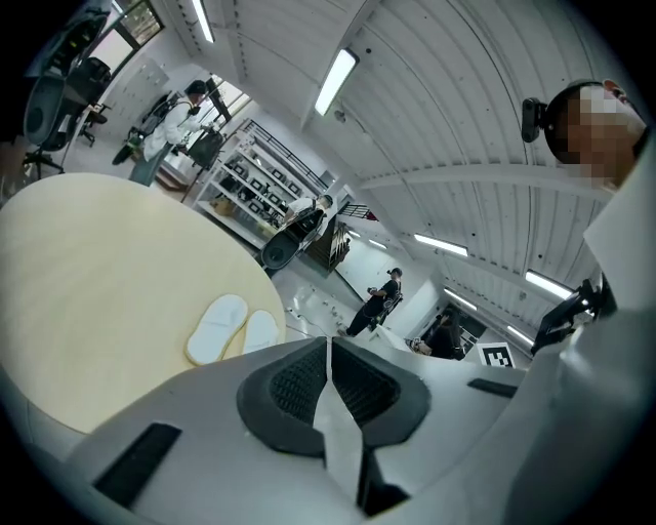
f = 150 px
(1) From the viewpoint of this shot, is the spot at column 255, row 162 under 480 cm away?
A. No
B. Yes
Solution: B
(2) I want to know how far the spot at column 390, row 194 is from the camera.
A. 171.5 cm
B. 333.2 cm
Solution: B
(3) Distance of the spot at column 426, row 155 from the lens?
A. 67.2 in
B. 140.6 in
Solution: A
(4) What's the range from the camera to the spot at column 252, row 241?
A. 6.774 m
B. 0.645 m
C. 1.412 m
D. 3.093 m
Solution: D
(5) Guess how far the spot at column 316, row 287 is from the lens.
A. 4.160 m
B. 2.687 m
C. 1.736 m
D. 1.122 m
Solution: A
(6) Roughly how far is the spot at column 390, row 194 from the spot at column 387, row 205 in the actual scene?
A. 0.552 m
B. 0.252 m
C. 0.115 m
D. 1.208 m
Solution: A
